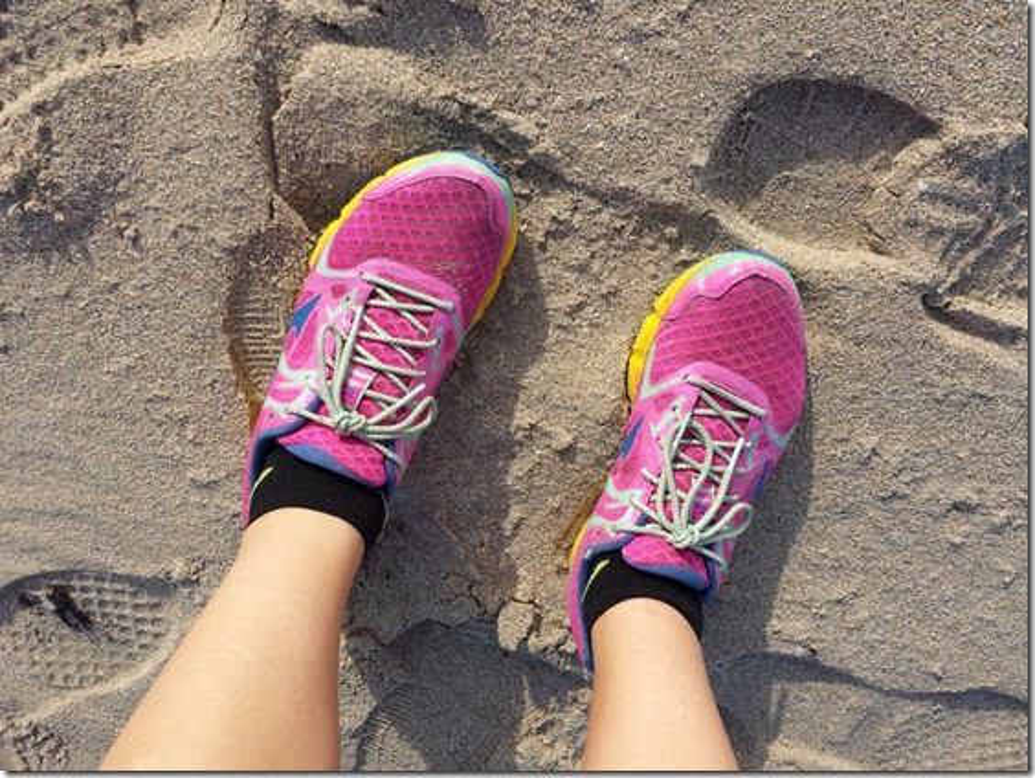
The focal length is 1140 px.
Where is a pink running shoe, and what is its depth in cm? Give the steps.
Pixel: (700, 424)
Edges: (589, 666), (766, 259)
Size in pixels = √((766 - 589)² + (666 - 259)²) = 444 px
Real size ≈ 25.5 cm
Depth = focal length × real size / size in pixels = 1140 × 25.5 / 444 = 65.5 cm
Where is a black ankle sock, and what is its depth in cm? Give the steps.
Pixel: (316, 494)
Edges: (259, 477), (386, 514)
Size in pixels = √((386 - 259)² + (514 - 477)²) = 132 px
Real size ≈ 7.2 cm
Depth = focal length × real size / size in pixels = 1140 × 7.2 / 132 = 62.2 cm
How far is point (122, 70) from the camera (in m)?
0.617
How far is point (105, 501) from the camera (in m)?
0.682
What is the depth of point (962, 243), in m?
0.640
